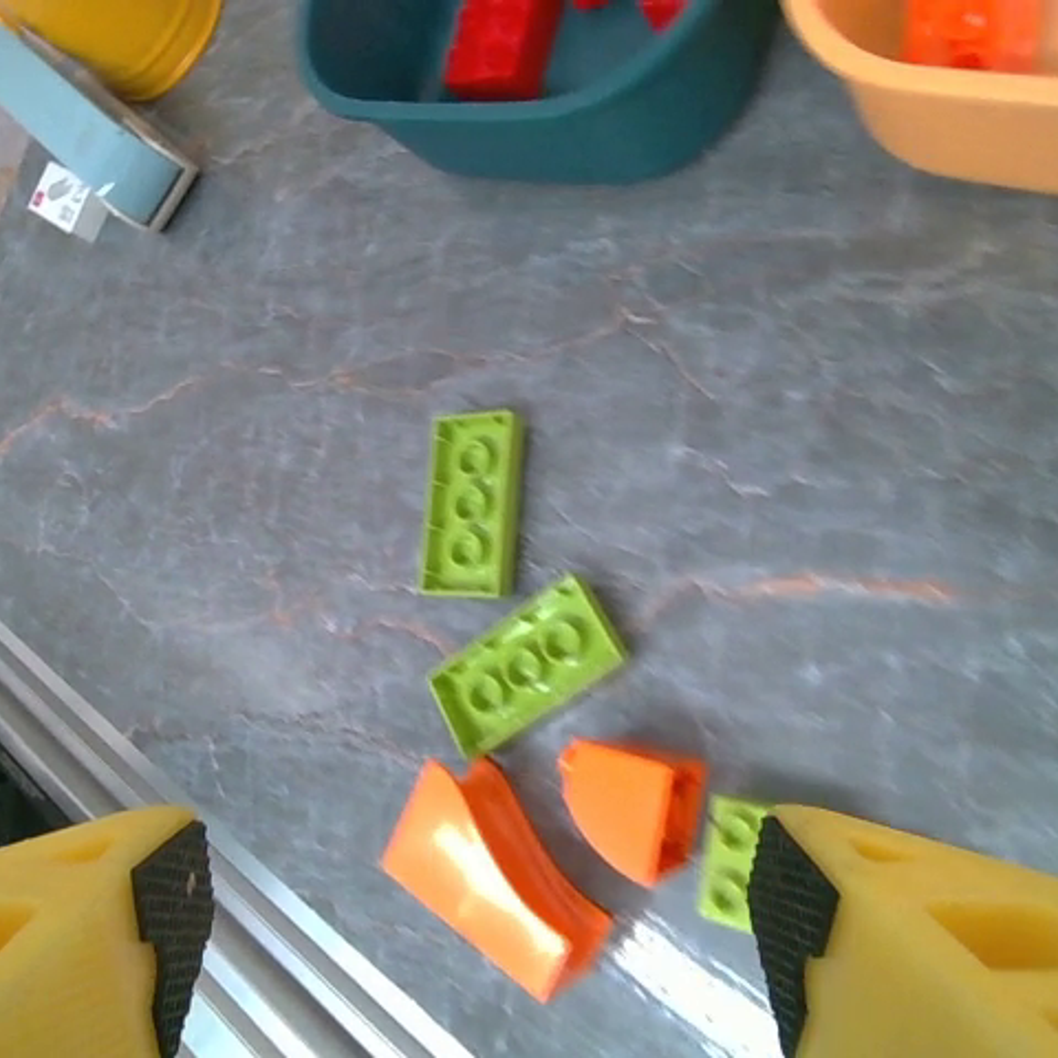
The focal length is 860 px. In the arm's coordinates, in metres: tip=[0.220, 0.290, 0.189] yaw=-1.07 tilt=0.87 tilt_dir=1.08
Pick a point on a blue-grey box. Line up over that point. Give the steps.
Blue-grey box: at (93, 135)
Where the gripper would land: (821, 778)
Gap right in the image ≈ -0.285 m
Gap up in the image ≈ 0.281 m
Image right, in the arm's axes = (cos(yaw), sin(yaw)) = (cos(-1.07), sin(-1.07)) = (0.480, -0.877)
Image up, in the arm's axes = (-sin(yaw), cos(yaw)) = (0.877, 0.480)
Move = gap right * image right + gap up * image up = -0.285 * (0.480, -0.877) + 0.281 * (0.877, 0.480) = (0.110, 0.385) m
New position = tip + move = (0.220, 0.290) + (0.110, 0.385) = (0.330, 0.675) m
Length of the move = sqrt(0.110^2 + 0.385^2) = 0.400 m
Already lined up (within 0.02 m)? 0.400 >= 0.02, so no
